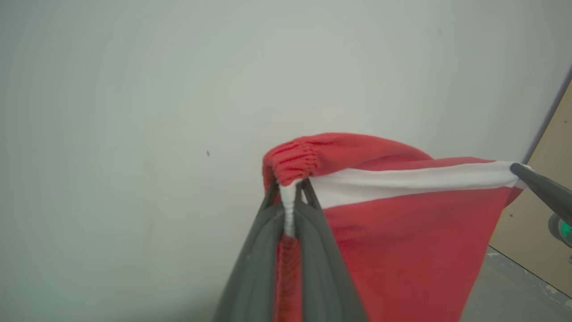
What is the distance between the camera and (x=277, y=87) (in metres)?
0.359

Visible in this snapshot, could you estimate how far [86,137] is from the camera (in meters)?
0.267

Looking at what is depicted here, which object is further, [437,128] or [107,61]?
[437,128]

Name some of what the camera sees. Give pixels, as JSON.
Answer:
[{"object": "red garment", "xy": [402, 242]}]

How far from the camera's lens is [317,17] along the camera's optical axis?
34.3 cm

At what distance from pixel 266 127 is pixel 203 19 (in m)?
0.174

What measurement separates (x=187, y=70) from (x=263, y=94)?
0.380 feet

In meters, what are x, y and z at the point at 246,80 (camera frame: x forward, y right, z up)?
(0.333, -0.061, 0.140)

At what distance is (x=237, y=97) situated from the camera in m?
0.336

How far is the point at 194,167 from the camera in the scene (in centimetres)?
34.3

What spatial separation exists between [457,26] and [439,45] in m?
0.064

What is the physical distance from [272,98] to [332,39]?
144 millimetres

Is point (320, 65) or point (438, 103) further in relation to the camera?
point (438, 103)

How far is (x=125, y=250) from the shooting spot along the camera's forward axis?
13.21 inches

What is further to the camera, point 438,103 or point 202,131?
point 438,103

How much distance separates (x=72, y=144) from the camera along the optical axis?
0.262 metres

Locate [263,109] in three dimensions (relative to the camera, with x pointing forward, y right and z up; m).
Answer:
(0.362, -0.038, 0.102)

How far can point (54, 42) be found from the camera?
223 millimetres
